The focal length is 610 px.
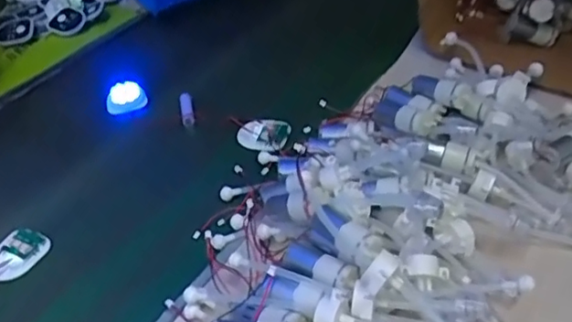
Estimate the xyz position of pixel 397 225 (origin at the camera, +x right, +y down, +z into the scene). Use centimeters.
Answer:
(9.5, 5.5, 51.4)

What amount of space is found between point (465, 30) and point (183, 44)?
1.217 feet

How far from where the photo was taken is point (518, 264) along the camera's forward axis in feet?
1.723

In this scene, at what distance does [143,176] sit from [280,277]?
256 mm

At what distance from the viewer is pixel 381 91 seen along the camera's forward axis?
0.663 metres

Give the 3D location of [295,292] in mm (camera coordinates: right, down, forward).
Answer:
(7, 100, 461)

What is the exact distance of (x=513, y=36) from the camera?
2.394 feet

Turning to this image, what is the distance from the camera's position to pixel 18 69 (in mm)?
848

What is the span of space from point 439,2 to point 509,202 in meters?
0.347

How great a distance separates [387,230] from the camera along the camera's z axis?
19.88 inches

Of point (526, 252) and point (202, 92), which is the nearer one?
point (526, 252)

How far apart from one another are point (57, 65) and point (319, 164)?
0.461 meters

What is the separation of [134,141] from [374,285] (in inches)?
15.60

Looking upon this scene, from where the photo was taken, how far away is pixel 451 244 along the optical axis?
50.8cm

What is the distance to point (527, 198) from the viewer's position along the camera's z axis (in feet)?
1.815

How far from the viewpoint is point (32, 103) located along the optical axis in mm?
784

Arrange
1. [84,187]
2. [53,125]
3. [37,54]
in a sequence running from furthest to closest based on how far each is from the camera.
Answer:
[37,54]
[53,125]
[84,187]

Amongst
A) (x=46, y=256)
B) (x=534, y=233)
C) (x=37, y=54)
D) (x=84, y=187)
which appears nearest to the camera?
(x=534, y=233)

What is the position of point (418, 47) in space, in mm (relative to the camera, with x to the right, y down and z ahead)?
(162, -140, 744)

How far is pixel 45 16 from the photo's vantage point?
93.1 cm

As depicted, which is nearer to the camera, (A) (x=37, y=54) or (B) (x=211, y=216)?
(B) (x=211, y=216)

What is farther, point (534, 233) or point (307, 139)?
point (307, 139)

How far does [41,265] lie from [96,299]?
0.212 feet
